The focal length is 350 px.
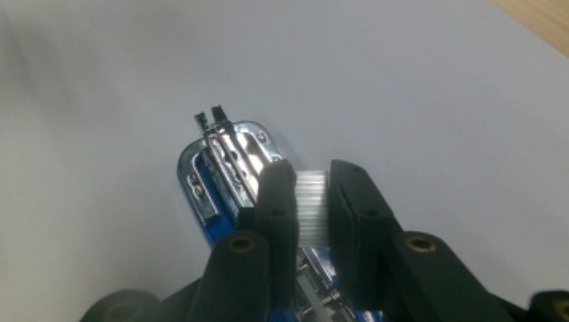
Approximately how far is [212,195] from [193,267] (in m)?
0.038

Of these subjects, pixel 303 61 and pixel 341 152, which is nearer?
pixel 341 152

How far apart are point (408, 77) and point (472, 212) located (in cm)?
9.7

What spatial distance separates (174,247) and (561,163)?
0.711 ft

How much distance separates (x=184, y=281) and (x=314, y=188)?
0.104 meters

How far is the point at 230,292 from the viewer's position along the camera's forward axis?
0.057 m

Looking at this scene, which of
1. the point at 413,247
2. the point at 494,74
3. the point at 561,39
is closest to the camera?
the point at 413,247

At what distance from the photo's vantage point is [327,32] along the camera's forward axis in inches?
10.04

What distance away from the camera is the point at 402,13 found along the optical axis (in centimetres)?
26.2

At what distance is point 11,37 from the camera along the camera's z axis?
0.267m

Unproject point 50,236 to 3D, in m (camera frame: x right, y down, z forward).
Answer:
(-0.127, 0.041, 0.183)

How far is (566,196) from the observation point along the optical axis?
0.185 m

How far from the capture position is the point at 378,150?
0.668ft

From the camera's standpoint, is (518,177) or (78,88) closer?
(518,177)

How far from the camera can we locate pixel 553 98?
0.217 metres

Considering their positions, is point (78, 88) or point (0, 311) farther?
point (78, 88)

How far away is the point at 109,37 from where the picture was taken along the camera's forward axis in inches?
10.35

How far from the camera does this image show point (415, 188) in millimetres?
190

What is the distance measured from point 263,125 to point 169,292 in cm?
10.8

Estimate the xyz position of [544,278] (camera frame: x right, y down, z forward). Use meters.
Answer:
(0.123, 0.056, 0.165)

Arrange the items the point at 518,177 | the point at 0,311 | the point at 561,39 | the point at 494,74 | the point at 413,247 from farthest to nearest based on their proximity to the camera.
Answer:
1. the point at 561,39
2. the point at 494,74
3. the point at 518,177
4. the point at 0,311
5. the point at 413,247

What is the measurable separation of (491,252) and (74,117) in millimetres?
258

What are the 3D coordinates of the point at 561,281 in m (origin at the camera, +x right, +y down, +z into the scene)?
(0.131, 0.057, 0.164)
